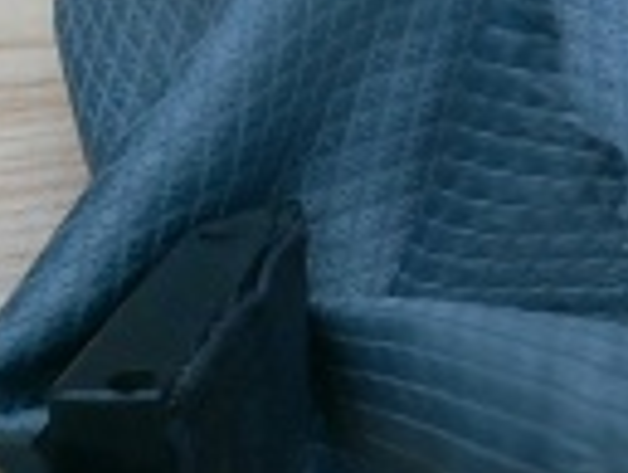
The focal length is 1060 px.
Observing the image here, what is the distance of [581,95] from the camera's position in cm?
10.0

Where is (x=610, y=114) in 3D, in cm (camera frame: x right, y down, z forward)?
(2.9, -1.2, 9.9)

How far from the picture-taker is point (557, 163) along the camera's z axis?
10.2 cm

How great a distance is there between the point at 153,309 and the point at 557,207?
0.142 ft

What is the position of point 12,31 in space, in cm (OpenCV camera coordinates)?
(-4.3, -3.0, 16.4)

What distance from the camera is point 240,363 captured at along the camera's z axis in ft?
0.26

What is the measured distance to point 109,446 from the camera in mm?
70

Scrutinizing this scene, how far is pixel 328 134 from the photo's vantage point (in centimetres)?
10.7

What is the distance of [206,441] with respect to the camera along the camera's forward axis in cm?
7.3

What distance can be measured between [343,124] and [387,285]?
0.060 ft

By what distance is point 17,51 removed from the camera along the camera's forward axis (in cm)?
16.2

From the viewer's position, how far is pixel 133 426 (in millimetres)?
69

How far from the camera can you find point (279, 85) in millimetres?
100

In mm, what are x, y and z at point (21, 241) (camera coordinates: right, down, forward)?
(-37, 1, 145)
